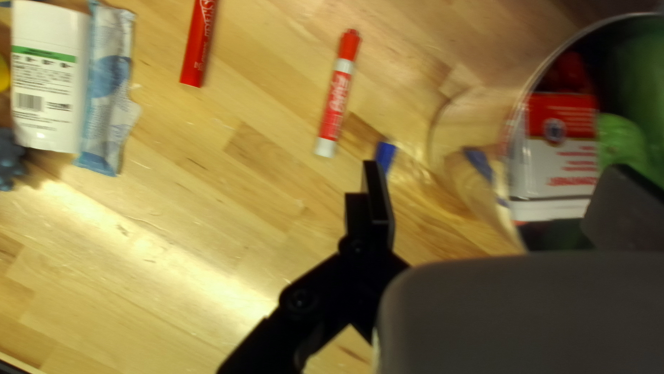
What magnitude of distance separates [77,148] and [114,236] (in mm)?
90

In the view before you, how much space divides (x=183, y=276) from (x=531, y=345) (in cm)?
35.8

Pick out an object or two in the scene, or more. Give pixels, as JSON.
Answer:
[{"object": "bin", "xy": [515, 125]}]

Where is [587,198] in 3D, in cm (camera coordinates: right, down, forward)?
(9.9, 0.5, 14.0)

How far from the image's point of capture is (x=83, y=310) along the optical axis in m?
0.357

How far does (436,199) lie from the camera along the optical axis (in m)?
0.393

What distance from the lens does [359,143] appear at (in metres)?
0.371

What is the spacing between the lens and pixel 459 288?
7.2cm

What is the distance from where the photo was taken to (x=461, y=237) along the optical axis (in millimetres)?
404

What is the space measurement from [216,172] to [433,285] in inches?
12.28

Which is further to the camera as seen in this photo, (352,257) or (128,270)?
(128,270)

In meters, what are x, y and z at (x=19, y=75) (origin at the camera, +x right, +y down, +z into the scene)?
(-0.248, -0.087, 0.293)

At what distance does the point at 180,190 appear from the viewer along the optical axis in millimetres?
353

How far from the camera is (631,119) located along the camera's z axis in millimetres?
261

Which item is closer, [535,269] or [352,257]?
[535,269]

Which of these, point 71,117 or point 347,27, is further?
point 347,27

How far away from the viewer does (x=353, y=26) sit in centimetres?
35.2

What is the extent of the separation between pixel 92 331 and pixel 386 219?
0.380m
